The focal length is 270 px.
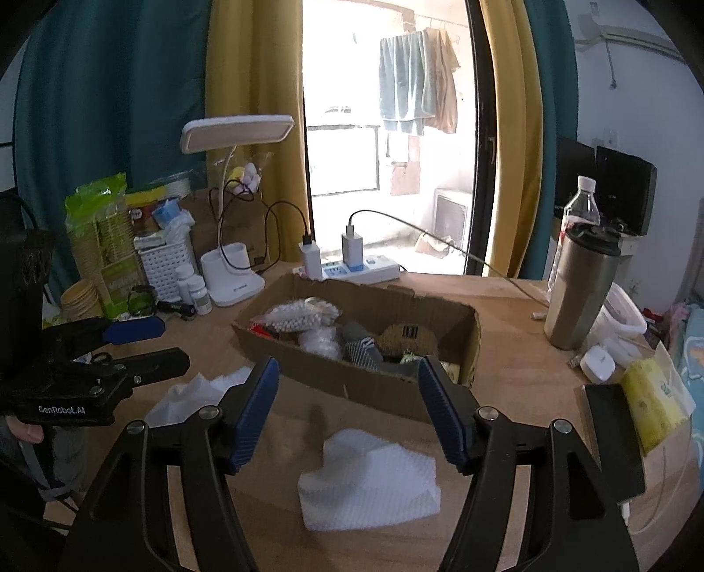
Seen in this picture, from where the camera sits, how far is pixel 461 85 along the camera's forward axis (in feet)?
3.845

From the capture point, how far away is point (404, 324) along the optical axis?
327mm

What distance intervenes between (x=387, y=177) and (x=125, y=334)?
2.078 m

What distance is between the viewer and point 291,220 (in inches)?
24.01

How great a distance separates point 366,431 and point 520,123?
0.984 meters

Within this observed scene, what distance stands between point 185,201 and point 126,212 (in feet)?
0.420

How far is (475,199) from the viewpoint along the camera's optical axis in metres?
1.109

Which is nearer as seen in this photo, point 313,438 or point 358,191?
point 313,438

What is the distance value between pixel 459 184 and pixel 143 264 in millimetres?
1795

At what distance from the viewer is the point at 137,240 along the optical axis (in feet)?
1.219

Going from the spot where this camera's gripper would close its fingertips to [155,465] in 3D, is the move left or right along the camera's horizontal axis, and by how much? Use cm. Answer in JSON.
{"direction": "left", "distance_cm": 5.8}

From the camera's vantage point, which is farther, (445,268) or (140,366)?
(445,268)

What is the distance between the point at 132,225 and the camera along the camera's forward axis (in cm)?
36.1

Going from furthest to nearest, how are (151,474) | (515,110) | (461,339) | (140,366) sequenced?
(515,110), (461,339), (140,366), (151,474)

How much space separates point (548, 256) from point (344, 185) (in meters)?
1.582

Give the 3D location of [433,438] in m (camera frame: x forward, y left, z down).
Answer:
(0.221, -0.081, 0.143)

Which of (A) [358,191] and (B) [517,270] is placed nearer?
(B) [517,270]

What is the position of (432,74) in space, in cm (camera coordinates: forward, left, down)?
(117.1, -49.8, -125.5)

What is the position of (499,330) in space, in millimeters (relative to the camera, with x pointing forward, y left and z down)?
(345, -219, 61)

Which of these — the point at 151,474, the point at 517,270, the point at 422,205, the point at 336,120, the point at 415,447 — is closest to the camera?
the point at 151,474

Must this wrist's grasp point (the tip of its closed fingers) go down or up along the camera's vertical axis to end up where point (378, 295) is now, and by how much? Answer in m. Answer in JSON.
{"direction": "up", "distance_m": 0.027}

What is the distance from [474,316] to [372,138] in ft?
6.333

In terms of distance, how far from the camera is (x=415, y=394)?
21.3cm

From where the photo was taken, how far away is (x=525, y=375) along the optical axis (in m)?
0.267

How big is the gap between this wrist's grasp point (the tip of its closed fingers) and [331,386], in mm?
154

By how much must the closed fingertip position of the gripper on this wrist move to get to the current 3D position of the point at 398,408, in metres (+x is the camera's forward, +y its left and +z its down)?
(0.110, -0.047, 0.080)

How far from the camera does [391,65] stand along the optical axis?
4.207 ft
